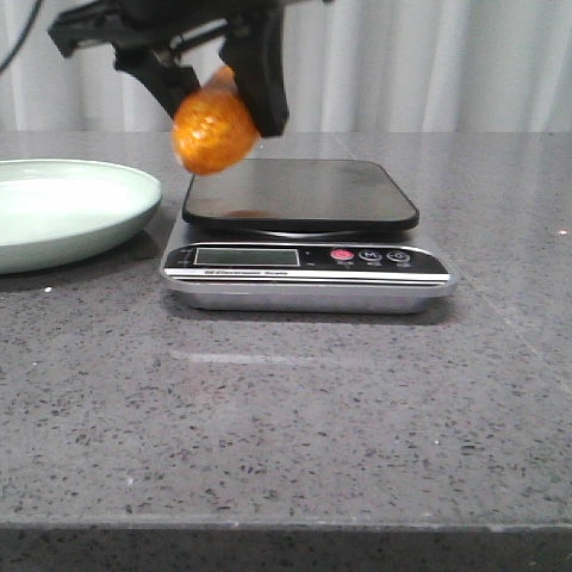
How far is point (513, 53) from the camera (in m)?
0.785
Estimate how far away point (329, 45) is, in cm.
73.2
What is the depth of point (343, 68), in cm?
73.2
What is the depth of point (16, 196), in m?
0.472
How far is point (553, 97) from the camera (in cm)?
73.9
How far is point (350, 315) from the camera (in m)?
0.288
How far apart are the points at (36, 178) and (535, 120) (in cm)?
63.4
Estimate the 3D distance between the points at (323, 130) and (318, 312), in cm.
53.2
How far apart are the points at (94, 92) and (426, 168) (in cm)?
46.7
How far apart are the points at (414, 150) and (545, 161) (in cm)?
16.5
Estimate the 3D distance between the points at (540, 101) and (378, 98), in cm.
20.1
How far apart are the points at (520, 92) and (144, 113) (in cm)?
50.5
